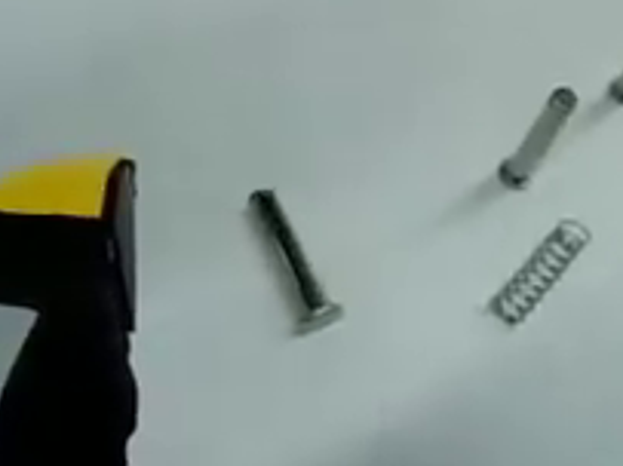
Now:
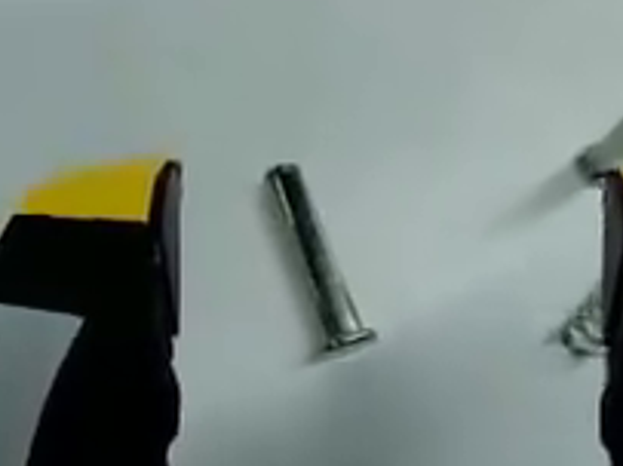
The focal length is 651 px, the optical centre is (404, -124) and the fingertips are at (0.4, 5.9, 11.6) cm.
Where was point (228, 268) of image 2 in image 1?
[224, 269]
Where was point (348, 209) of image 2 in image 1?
[318, 216]
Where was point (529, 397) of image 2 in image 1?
[474, 352]
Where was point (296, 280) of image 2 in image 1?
[277, 274]
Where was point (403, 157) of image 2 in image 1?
[358, 176]
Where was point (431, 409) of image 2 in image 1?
[393, 364]
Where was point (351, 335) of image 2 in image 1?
[321, 310]
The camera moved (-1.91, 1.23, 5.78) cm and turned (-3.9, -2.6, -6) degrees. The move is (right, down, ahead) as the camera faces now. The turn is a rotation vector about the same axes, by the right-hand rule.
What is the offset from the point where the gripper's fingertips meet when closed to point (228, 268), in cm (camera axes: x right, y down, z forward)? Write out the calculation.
Match in image 1: (224, 269)
Lens distortion: too large to triangulate
Estimated depth ≈ 15.2 cm
Right of the camera ≈ -4.9 cm
Down from the camera ≈ 10.9 cm
From the fingertips = (right, down, depth) − fingertips = (-4.9, 10.9, 15.2) − (0.4, 5.9, 11.6) = (-5.3, 5.0, 3.6) cm
Between the fingers? no
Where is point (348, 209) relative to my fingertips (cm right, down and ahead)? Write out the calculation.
Match in image 1: (318, 216)
Lens distortion: too large to triangulate
Estimated depth ≈ 17.7 cm
Right of the camera ≈ -1.7 cm
Down from the camera ≈ 10.0 cm
From the fingertips = (right, down, depth) − fingertips = (-1.7, 10.0, 17.7) − (0.4, 5.9, 11.6) = (-2.1, 4.1, 6.1) cm
Between the fingers? no
